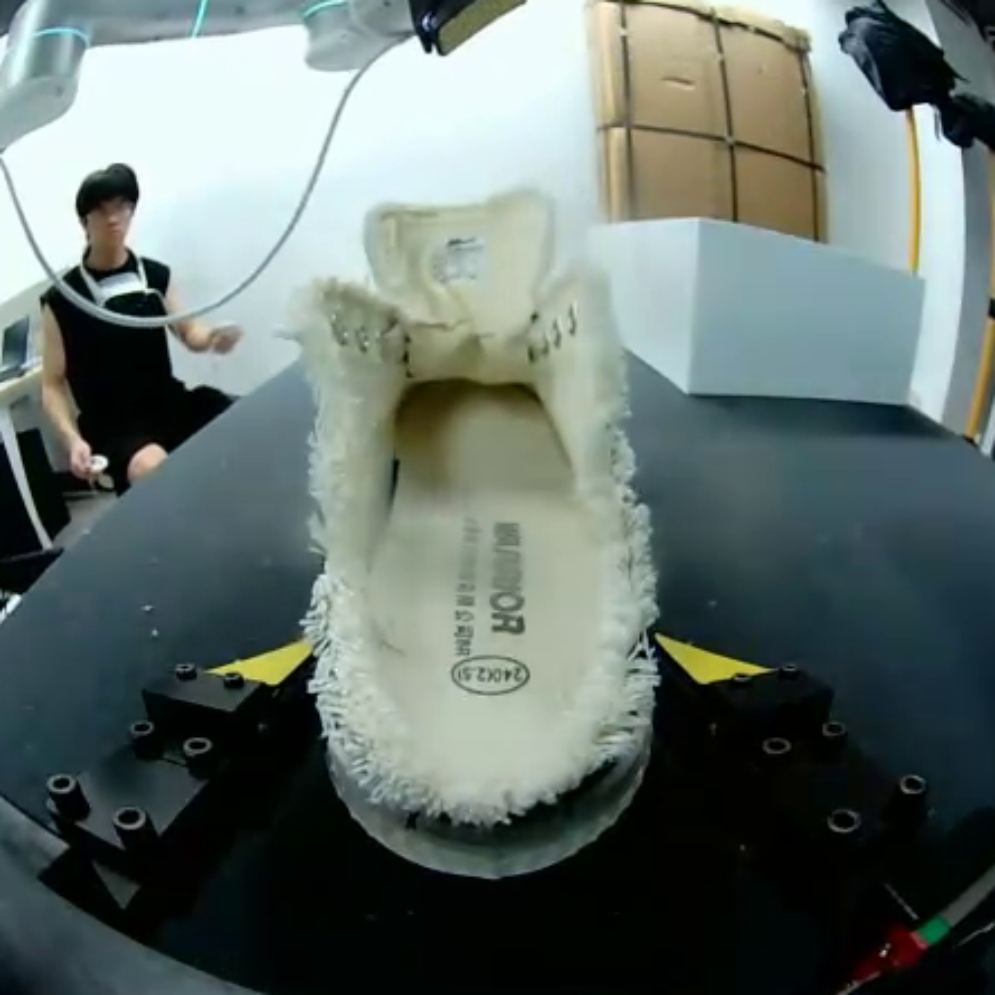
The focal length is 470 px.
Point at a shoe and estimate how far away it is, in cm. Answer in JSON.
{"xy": [486, 676], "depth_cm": 10.1}
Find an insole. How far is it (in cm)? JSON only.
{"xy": [486, 573], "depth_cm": 13.0}
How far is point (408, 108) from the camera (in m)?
1.160
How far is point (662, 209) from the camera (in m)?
1.181
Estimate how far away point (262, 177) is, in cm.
123.8
